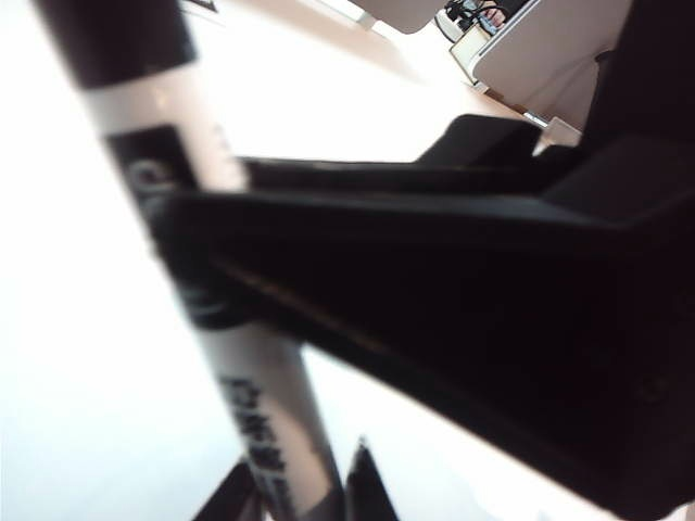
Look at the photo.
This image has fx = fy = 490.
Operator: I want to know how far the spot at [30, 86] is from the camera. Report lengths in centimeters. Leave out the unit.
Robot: 23.9
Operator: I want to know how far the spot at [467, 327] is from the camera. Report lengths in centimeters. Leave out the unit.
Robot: 7.5
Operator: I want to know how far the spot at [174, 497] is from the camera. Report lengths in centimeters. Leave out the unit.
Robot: 17.3
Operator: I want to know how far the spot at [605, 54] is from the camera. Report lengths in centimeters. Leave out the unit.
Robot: 94.9
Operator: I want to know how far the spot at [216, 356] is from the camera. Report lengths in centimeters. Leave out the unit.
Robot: 6.8
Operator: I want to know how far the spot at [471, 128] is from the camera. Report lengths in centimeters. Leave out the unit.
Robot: 12.1
